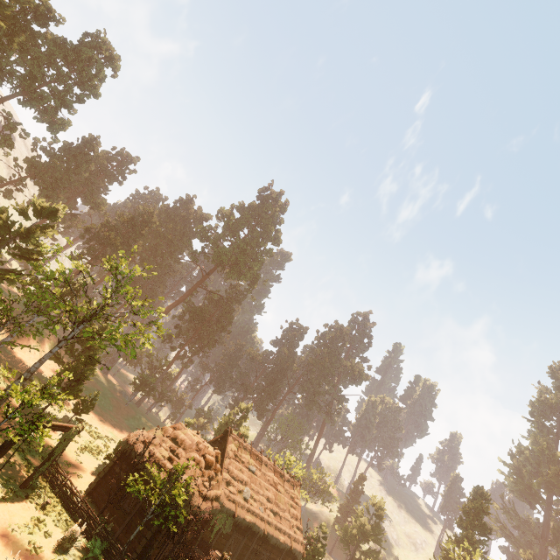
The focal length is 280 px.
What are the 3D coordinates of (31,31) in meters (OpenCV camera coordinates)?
(-27.34, -27.44, 30.86)

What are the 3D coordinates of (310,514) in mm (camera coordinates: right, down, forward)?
(7015, 54388, 65062)

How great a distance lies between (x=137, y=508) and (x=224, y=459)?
29.3 ft

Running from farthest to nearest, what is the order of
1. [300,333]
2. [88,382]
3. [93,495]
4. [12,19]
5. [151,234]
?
[300,333], [151,234], [88,382], [12,19], [93,495]

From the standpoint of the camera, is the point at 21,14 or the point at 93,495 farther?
the point at 21,14

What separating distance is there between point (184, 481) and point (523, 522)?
310 feet

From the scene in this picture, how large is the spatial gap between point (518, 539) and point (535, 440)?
23.1 metres

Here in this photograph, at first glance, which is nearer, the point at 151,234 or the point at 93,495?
the point at 93,495

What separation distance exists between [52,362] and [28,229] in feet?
75.7

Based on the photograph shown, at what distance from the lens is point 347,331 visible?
3002 inches

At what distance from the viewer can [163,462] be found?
19.1 metres

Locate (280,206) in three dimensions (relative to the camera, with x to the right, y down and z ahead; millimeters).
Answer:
(107, -17891, 68562)

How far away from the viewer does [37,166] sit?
41.3m

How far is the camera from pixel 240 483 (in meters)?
25.6

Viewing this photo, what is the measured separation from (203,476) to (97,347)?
20.1m

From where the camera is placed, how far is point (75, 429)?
16.3 metres

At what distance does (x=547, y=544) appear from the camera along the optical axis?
59.1 metres

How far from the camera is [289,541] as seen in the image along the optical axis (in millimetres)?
26641

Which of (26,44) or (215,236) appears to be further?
(215,236)

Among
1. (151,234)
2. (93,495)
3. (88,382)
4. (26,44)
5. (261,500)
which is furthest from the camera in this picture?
(151,234)

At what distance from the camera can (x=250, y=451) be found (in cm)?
2880

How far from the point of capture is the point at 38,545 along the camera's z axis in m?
12.8

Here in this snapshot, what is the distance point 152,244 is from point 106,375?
26.2 m
